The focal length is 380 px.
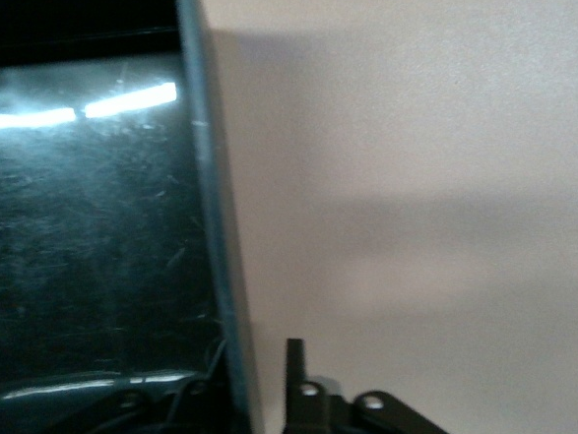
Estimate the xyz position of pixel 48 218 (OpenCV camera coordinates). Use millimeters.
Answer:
(-109, 1, 173)

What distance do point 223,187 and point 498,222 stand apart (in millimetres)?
142

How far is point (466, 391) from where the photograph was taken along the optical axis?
8.18 inches

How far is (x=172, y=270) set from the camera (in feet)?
0.586

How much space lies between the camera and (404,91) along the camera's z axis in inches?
7.29

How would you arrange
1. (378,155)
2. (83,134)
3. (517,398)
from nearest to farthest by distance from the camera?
(83,134) → (378,155) → (517,398)

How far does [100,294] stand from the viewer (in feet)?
0.587

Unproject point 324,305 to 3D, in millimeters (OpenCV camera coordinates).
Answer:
(19, 46, 198)

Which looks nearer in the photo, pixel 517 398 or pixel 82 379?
pixel 82 379

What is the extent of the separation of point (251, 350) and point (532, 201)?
16.5 cm

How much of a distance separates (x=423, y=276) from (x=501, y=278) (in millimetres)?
42

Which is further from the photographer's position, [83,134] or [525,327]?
[525,327]

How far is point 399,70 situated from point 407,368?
155mm

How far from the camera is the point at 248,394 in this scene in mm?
123

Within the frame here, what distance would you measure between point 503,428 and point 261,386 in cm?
14.1

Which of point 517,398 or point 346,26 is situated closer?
point 346,26

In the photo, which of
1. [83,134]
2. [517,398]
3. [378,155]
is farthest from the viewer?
[517,398]

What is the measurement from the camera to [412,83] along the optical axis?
0.606 feet

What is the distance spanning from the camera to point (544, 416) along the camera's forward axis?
0.694ft

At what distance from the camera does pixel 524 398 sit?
8.26 inches

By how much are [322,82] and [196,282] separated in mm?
113

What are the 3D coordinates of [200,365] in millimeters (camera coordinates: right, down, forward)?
(-43, 73, 185)

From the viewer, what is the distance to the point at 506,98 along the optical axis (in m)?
0.187
